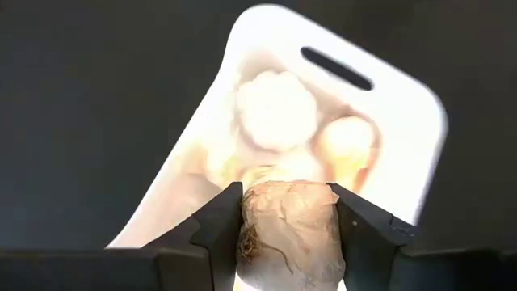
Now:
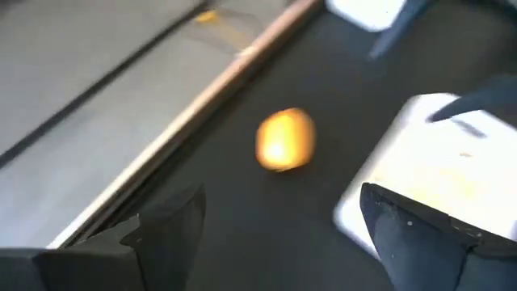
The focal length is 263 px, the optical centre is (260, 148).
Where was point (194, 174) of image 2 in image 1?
out of view
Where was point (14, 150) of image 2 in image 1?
out of view
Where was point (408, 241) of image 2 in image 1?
on the gripper
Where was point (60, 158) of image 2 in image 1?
out of view
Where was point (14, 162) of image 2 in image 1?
out of view
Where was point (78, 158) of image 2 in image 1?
out of view
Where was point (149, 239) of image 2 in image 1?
on the gripper
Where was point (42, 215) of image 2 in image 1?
out of view
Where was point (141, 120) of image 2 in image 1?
out of view
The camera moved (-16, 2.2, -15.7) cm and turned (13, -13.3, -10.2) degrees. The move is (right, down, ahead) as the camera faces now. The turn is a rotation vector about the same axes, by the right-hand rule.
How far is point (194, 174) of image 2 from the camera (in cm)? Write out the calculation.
Same point in image 1: out of view, so can't triangulate
Estimated depth ~ 37.0 cm
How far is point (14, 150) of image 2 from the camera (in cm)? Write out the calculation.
Same point in image 1: out of view, so can't triangulate
Estimated depth ~ 130.4 cm
